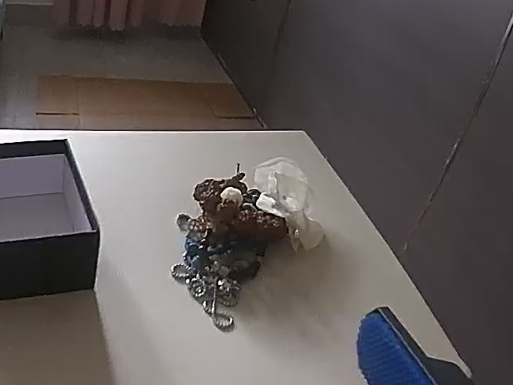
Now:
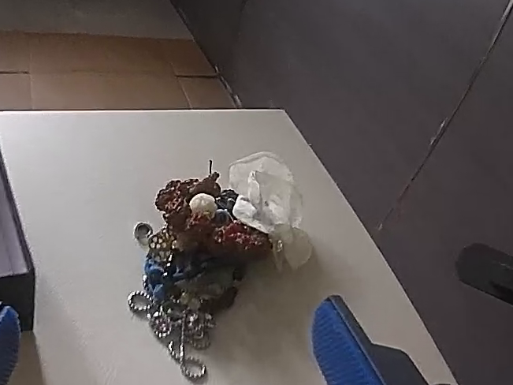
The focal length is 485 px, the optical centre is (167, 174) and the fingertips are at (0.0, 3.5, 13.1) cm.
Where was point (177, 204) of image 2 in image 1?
[210, 194]
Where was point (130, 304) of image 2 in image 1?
[172, 273]
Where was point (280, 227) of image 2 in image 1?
[294, 214]
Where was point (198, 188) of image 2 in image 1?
[227, 183]
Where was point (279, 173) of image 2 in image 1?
[294, 175]
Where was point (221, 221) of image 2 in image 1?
[246, 209]
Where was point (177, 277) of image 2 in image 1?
[210, 252]
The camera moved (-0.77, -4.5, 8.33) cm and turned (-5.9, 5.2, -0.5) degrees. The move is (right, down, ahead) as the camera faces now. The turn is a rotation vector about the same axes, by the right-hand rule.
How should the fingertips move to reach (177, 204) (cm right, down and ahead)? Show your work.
Match in image 1: (210, 194)
Lens distortion: small
With the camera's turn undone = (210, 194) rotated by (5.9, -5.2, 0.5) degrees = (166, 144)
Shift in y = 144 - 204 = -60 px
Pixels from centre = 144 - 174 = -30 px
Depth = (focal length * move down - pixels from centre * move ahead) / shift = (485 * (-4.5) - (-30) * 8.33) / (-60) = (-2182.5 - (-249.9)) / (-60) = -1932.6 / (-60) = 32.2 cm
Right of the camera = (x - centre x) * depth / focal length = (177 - 167) * 32.2 / 485 = 0.7 cm
Down from the camera = (y - centre y) * depth / focal length = (204 - 174) * 32.2 / 485 = 2.0 cm
From the fingertips = (right, down, depth) - fingertips = (0.7, 2.0, 32.2) - (0.0, 3.5, 13.1) = (0.7, -1.5, 19.1) cm
Between the fingers? no
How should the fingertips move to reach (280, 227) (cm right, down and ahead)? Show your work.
Match in image 1: (294, 214)
Lens distortion: small
With the camera's turn undone = (294, 214) rotated by (5.9, -5.2, 0.5) degrees = (247, 165)
Shift in y = 165 - 227 = -62 px
Pixels from centre = 165 - 174 = -9 px
Depth = (focal length * move down - pixels from centre * move ahead) / shift = (485 * (-4.5) - (-9) * 8.33) / (-62) = (-2182.5 - (-74.97)) / (-62) = -2107.53 / (-62) = 34.0 cm
Right of the camera = (x - centre x) * depth / focal length = (280 - 167) * 34.0 / 485 = 7.9 cm
Down from the camera = (y - centre y) * depth / focal length = (227 - 174) * 34.0 / 485 = 3.7 cm
From the fingertips = (right, down, depth) - fingertips = (7.9, 3.7, 34.0) - (0.0, 3.5, 13.1) = (7.9, 0.2, 20.9) cm
Between the fingers? no
